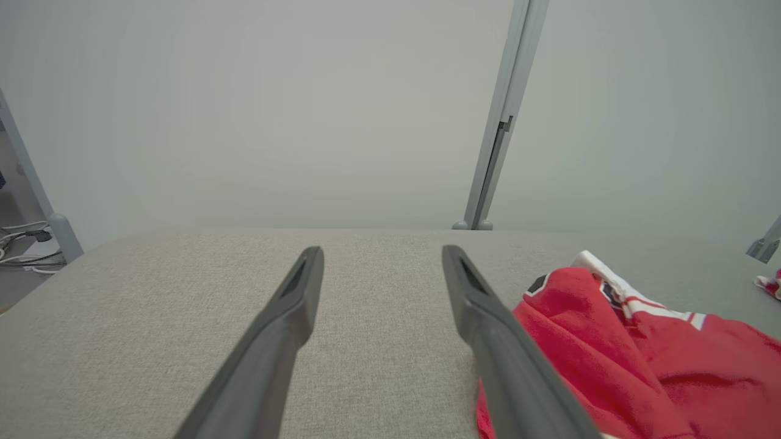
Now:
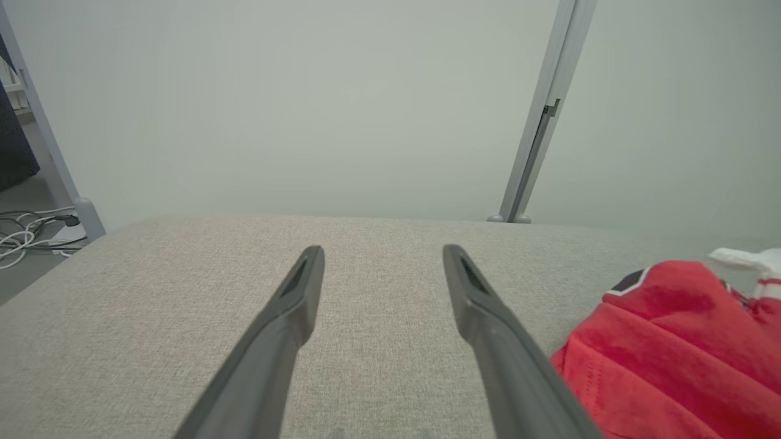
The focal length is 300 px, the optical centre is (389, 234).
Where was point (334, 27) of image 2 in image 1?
[304, 52]
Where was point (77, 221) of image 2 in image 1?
[48, 236]
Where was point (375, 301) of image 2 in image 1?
[340, 304]
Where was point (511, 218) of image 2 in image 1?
[475, 225]
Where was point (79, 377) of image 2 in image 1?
[80, 379]
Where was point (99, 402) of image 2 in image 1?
[100, 398]
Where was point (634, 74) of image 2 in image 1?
[577, 93]
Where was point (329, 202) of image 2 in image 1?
[303, 213]
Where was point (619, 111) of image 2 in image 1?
[566, 126]
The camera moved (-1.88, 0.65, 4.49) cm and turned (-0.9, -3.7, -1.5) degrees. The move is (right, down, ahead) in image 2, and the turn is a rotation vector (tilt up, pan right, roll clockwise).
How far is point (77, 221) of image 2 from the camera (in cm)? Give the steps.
In image 1: (48, 236)
Lens distortion: too large to triangulate
Depth by eye ≈ 95.0 cm
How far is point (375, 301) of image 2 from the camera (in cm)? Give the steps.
In image 1: (340, 304)
Lens distortion: small
With the camera's turn undone = (340, 304) rotated by (0.9, 3.7, 1.5) degrees = (358, 297)
Shift in x = 358 - 375 = -17 px
Pixels from centre = 358 - 389 = -31 px
Depth = (focal length × move right - pixels from centre × move ahead) / shift = (300 × (-1.88) - (-31) × 4.49) / (-17) = (-564 - (-139.19)) / (-17) = -424.81 / (-17) = 25.0 cm
